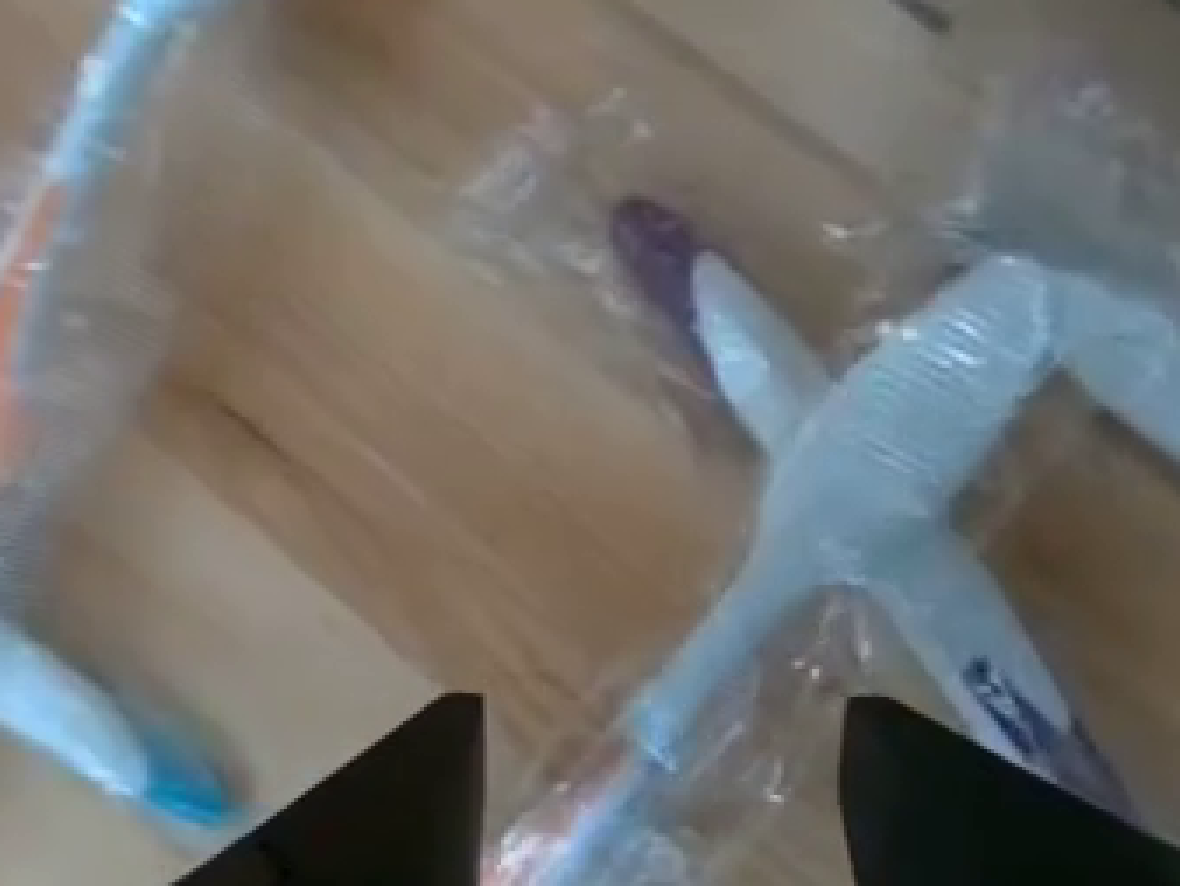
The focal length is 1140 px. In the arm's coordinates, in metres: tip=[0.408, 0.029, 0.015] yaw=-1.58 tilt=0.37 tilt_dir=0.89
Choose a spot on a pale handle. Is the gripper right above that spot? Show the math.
Pale handle: at (800, 562)
Going straight down, the gripper lands at: (711, 678)
Gap right in the image: about 0.010 m
Gap up in the image: about 0.015 m
Image right, in the arm's axes = (cos(yaw), sin(yaw)) = (cos(-1.58), sin(-1.58)) = (-0.009, -1.000)
Image up, in the arm's axes = (-sin(yaw), cos(yaw)) = (1.000, -0.009)
Move = gap right * image right + gap up * image up = 0.010 * (-0.009, -1.000) + 0.015 * (1.000, -0.009) = (0.015, -0.010) m
New position = tip + move = (0.408, 0.029) + (0.015, -0.010) = (0.423, 0.019) m
Distance to move = sqrt(0.015^2 + (-0.010)^2) = 0.018 m
Lined up (within 0.02 m)? 0.018 < 0.02, so yes
